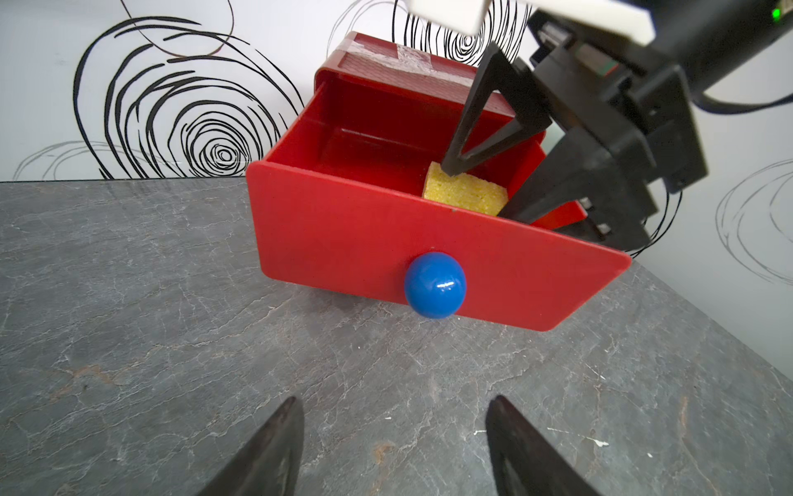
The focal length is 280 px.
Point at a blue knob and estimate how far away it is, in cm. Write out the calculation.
Pixel: (436, 276)
Opposite edges: (404, 280), (466, 289)
Apparent size = √((466 - 404)² + (289 - 280)²) = 63 px
Actual size ≈ 2.9 cm
Distance = focal length × actual size / apparent size = 280 × 2.9 / 63 = 12.9 cm
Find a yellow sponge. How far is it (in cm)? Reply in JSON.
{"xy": [466, 191], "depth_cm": 22.8}
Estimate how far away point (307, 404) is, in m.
0.252
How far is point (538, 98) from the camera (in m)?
0.187
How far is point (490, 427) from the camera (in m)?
0.091
